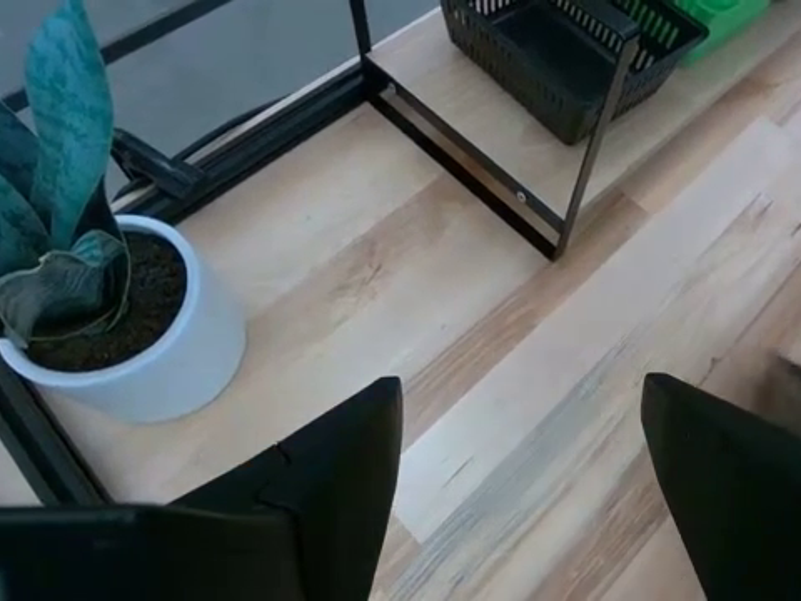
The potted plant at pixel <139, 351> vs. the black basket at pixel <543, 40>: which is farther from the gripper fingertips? black basket
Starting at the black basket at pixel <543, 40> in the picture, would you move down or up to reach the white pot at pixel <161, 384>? down
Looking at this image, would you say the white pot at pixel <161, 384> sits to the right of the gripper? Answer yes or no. No
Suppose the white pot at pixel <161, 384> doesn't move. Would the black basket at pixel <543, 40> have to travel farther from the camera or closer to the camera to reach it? closer
